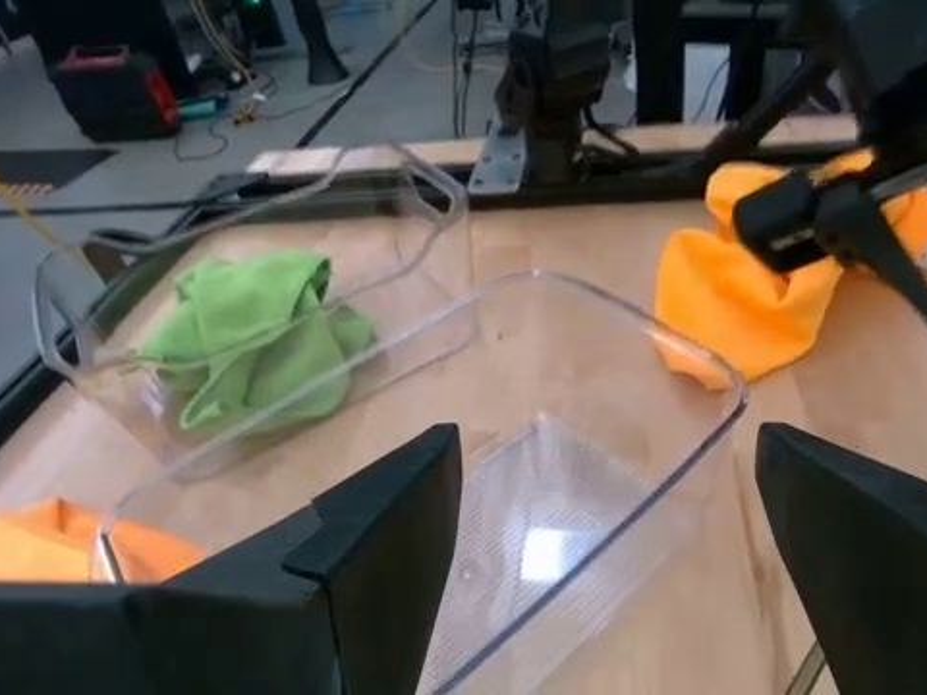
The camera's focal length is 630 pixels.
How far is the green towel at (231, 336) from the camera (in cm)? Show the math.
True span ≈ 13.1 cm
Edges: (162, 379), (330, 275)
Span in the image = sqrt((330 - 162)^2 + (379 - 275)^2) = 198 px
Distance = focal length * true span / span in the image = 630 * 13.1 / 198 = 41.7 cm
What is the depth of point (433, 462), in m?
0.09
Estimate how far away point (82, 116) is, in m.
3.40
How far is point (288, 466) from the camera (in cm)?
40.4
